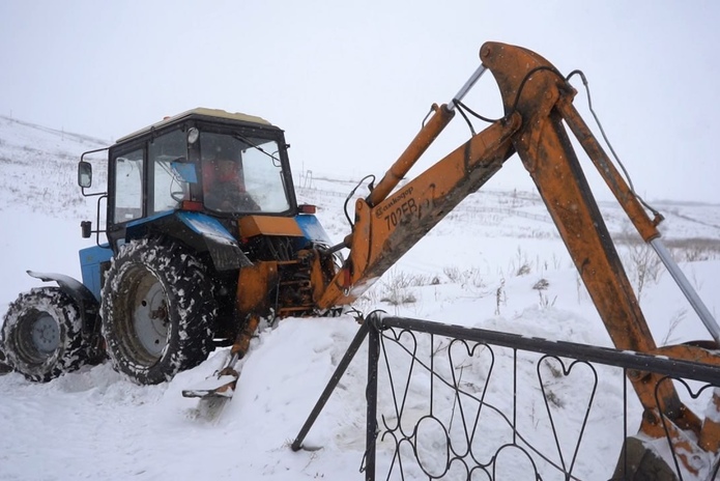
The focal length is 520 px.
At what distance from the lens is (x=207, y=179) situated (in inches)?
187

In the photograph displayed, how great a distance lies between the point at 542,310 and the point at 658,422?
2947 millimetres

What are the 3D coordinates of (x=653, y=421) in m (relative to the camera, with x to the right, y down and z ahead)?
(1.26, 0.77, 2.21)

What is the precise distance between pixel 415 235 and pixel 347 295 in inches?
34.8

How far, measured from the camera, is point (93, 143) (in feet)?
126

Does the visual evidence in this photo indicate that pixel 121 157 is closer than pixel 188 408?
No

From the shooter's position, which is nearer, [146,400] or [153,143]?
[146,400]

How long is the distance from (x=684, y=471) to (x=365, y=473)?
1.40 m

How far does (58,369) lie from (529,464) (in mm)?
4427

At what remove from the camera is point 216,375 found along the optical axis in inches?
149

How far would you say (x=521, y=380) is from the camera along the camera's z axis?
4.02 m

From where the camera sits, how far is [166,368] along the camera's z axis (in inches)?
164

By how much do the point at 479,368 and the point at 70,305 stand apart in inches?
160

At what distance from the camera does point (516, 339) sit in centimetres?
186

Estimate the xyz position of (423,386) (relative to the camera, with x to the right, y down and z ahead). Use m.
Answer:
(0.47, 1.07, 3.81)

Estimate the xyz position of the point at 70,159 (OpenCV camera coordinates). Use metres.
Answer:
(-15.39, -4.33, 27.53)

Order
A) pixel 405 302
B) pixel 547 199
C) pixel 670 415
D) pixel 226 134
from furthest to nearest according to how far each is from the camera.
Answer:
pixel 405 302 → pixel 226 134 → pixel 547 199 → pixel 670 415

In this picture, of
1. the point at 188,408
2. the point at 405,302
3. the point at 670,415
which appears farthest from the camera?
the point at 405,302

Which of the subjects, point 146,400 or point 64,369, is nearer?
point 146,400

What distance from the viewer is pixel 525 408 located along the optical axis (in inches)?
146

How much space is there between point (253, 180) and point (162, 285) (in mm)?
1413

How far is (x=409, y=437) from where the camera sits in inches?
97.0

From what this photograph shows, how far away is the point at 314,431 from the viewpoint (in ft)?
9.95
